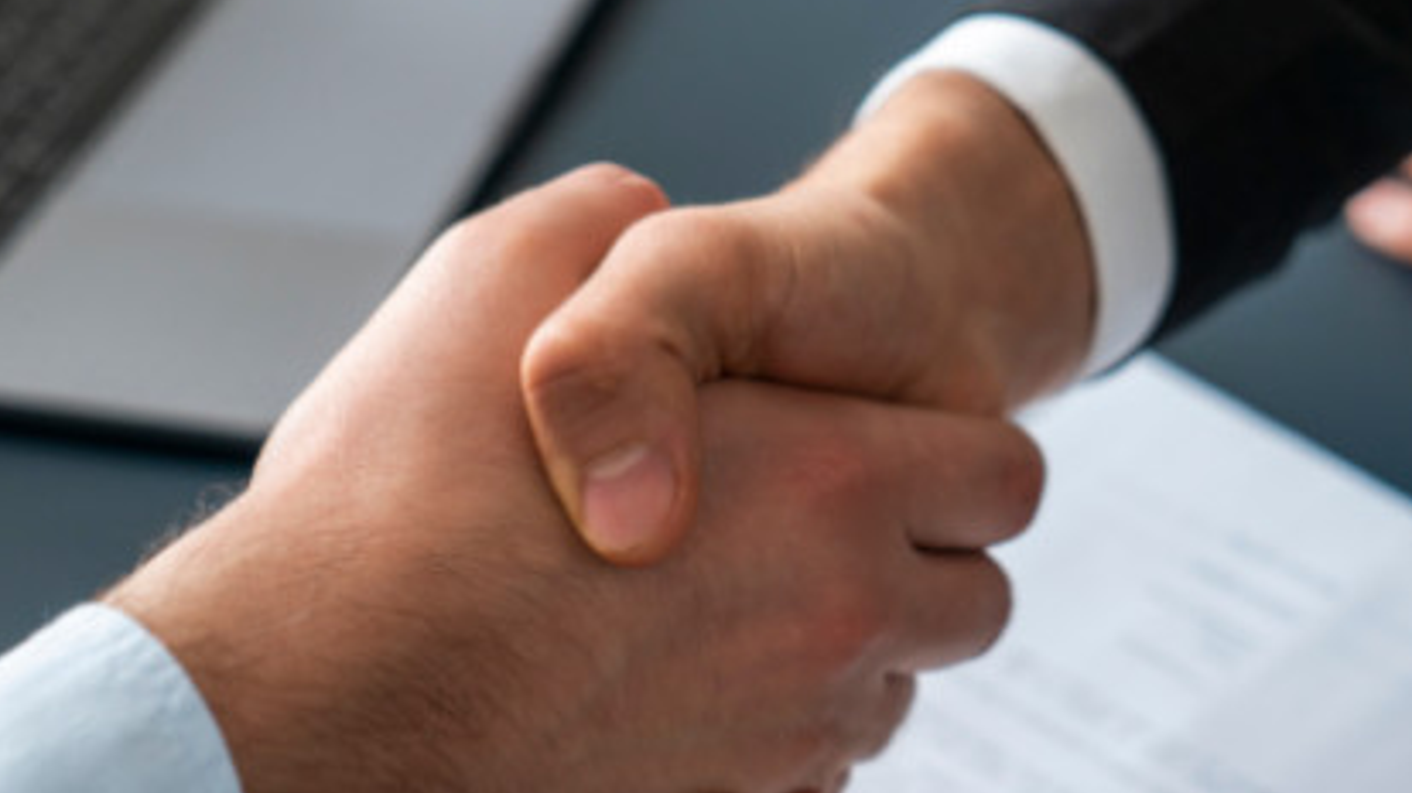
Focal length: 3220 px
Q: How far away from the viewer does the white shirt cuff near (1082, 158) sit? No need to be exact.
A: 684 mm
